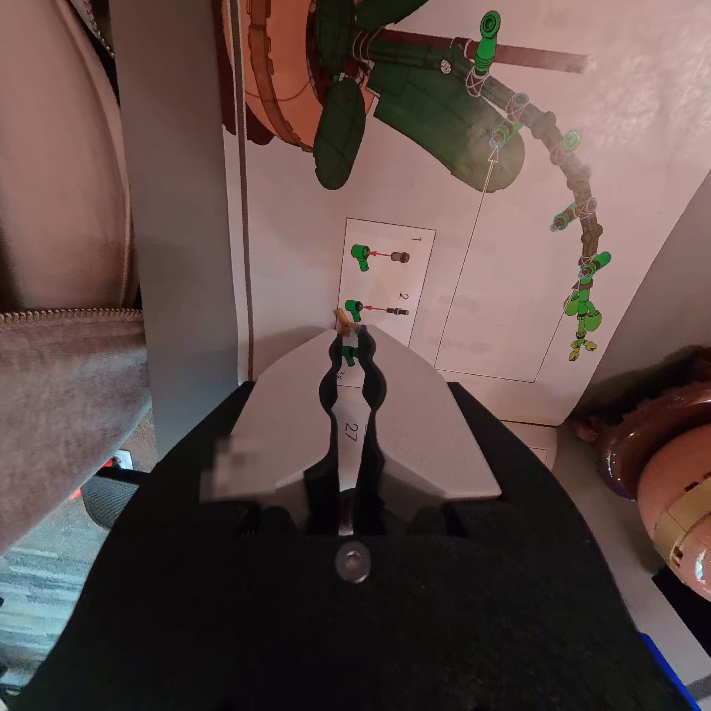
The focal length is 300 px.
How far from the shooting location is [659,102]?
10.1 centimetres

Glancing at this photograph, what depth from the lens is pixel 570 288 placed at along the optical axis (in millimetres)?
132

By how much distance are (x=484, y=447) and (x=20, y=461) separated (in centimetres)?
18.1

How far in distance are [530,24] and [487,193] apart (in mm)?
47

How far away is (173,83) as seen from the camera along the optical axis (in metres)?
0.103

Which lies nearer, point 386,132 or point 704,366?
point 386,132

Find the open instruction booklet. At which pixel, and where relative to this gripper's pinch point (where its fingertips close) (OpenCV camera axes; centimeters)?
(481, 315), offset (6.0, -0.8, -0.4)

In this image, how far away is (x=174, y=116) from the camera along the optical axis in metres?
0.107

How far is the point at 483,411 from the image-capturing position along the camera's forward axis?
84 mm

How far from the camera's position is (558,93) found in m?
0.101

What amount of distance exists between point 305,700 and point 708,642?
318 mm

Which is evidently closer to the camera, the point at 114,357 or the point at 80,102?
the point at 80,102

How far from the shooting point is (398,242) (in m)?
0.125

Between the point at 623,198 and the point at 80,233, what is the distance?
0.729ft

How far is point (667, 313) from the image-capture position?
0.136 metres

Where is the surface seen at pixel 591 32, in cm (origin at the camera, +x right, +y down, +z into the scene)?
(7.4, -10.1, 9.4)

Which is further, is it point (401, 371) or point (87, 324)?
point (87, 324)

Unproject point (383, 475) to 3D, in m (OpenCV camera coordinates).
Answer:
(0.006, 0.028, 0.069)
